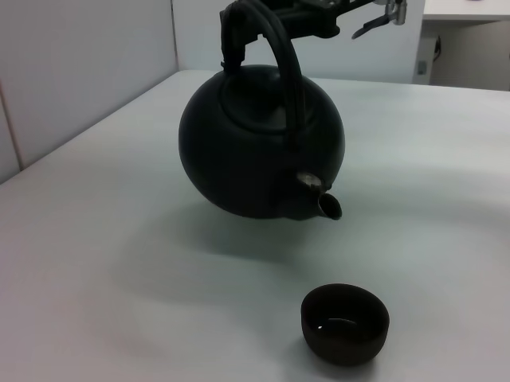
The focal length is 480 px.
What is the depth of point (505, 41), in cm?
158.1
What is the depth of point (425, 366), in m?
0.291
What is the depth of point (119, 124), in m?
0.639
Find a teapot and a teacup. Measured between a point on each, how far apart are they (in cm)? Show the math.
Teapot: pixel (259, 143), depth ≈ 32.7 cm
Teacup: pixel (344, 322), depth ≈ 31.7 cm
Offset across the image ≈ 13.0 cm
Depth offset = 32.7 - 31.7 = 1.0 cm
Straight-line distance = √(offset across the image² + depth offset²) = √(13.0² + 1.0²) = 13.0 cm
